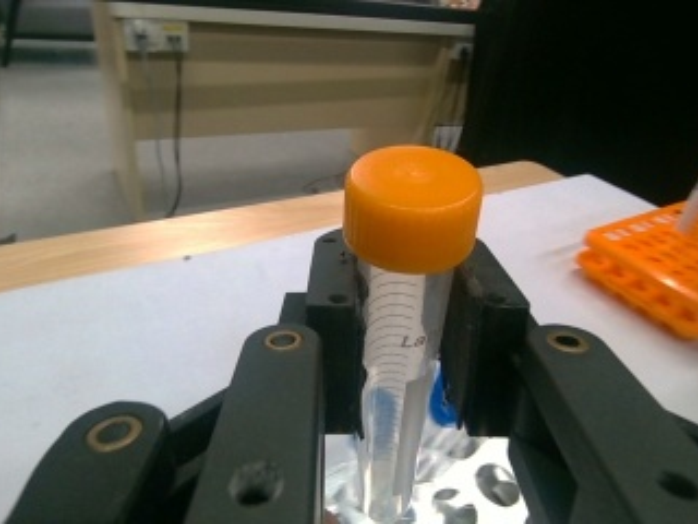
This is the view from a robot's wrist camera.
The spot at <166, 167> and the spot at <563, 483> differ in depth, and the closer of them is the spot at <563, 483>.
The spot at <539, 66> and the spot at <99, 105> differ in depth, and the closer of them is the spot at <539, 66>.
The spot at <282, 171> and the spot at <470, 463> differ in depth, and the closer of them is the spot at <470, 463>.
Relative to the camera, the spot at <330, 138> sits at a depth of nine feet.
As the crow flies, the spot at <470, 463> to the spot at <330, 138> is eight feet.
